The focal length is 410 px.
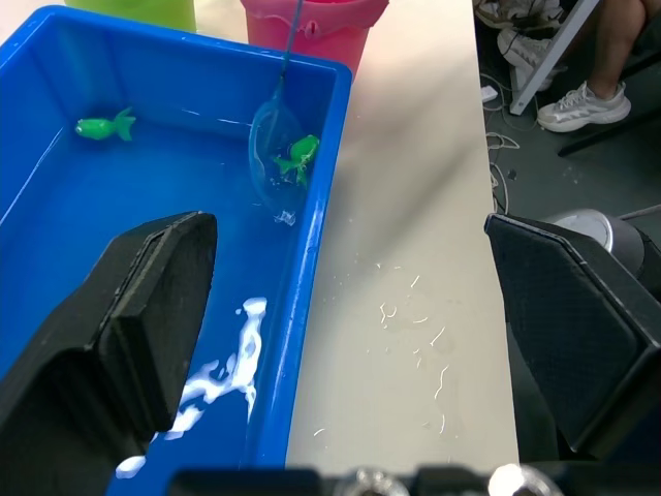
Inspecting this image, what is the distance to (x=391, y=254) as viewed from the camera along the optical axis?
28.5cm

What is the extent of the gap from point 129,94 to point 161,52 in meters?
0.042

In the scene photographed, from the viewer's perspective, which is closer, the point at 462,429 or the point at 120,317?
the point at 120,317

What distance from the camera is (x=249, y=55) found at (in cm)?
24.2

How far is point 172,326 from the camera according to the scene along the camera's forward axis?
69 mm

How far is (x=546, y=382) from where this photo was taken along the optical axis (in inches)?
2.97

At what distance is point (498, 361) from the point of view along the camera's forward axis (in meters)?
0.263

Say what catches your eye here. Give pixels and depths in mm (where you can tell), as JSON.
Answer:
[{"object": "net hoop", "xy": [275, 152]}, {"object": "green fish", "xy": [297, 157], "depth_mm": 262}]

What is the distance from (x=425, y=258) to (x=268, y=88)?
15.5cm

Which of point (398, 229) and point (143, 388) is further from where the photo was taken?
point (398, 229)

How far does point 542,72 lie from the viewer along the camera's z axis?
47.22 inches

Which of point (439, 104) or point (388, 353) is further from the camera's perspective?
point (439, 104)

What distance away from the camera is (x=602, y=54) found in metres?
1.093

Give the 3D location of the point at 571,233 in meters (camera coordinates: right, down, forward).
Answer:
(0.045, -0.002, 0.076)

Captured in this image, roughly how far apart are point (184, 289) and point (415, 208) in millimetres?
255

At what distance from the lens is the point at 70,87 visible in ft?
0.830

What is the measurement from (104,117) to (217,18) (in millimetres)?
146

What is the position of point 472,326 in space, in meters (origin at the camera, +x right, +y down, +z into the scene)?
(0.095, 0.053, 0.269)
